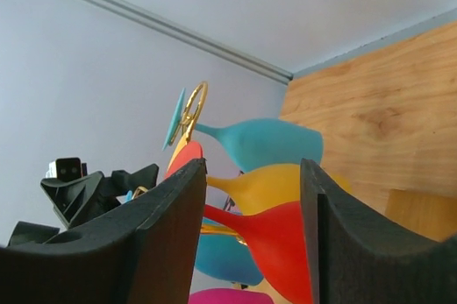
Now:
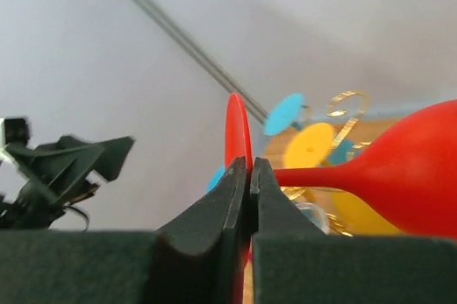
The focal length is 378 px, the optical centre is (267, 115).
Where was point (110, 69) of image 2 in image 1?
[86, 81]
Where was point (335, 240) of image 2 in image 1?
on the gripper
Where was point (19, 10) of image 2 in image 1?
out of view
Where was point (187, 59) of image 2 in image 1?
[166, 40]
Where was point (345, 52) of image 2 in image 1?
out of view
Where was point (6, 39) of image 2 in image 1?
out of view
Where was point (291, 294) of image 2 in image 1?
on the gripper
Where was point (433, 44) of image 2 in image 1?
out of view
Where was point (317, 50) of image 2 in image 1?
out of view
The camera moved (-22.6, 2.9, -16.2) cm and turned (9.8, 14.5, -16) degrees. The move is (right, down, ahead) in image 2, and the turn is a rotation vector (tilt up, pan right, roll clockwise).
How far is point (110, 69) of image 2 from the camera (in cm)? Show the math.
In image 1: (86, 81)
Lens distortion: small
Corrected for the turn = (86, 81) rotated by (-9.8, -14.5, 16) degrees = (-35, 74)
Shift in x = -35 − 110 = -145 px
Pixels from centre = -35 − 267 = -302 px
Depth = (focal length × move right − pixels from centre × move ahead) / shift = (378 × (-22.6) − (-302) × (-16.2)) / (-145) = (-8542.8 − 4892.4) / (-145) = -13435.2 / (-145) = 92.7 cm
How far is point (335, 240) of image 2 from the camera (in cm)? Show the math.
In image 1: it moves with the camera, so can't triangulate
Depth by eye ≈ 3.4 cm
